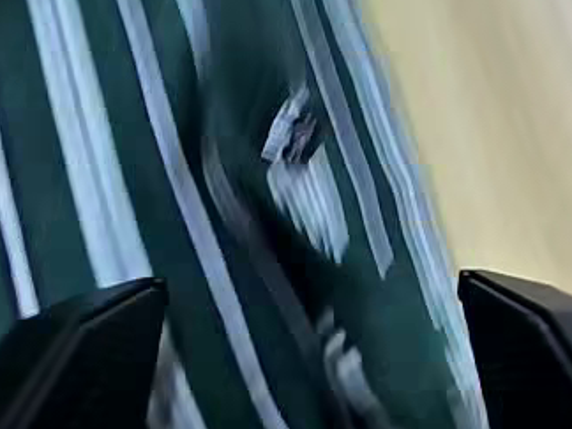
Operator: Could you estimate how far point column 221, row 263 is from the camera? Tell me briefly.
Robot: Approximately 12.6 cm.
Operator: Estimate how far from the lens point column 122, row 168 is. Tell me briefly.
Robot: About 12.7 cm from the camera.
Operator: When you look at this picture and think about how far things are from the camera, which would you say is nearer, point column 85, row 391 or point column 200, row 329? Tell me briefly.
Robot: Point column 85, row 391 is nearer the lens.
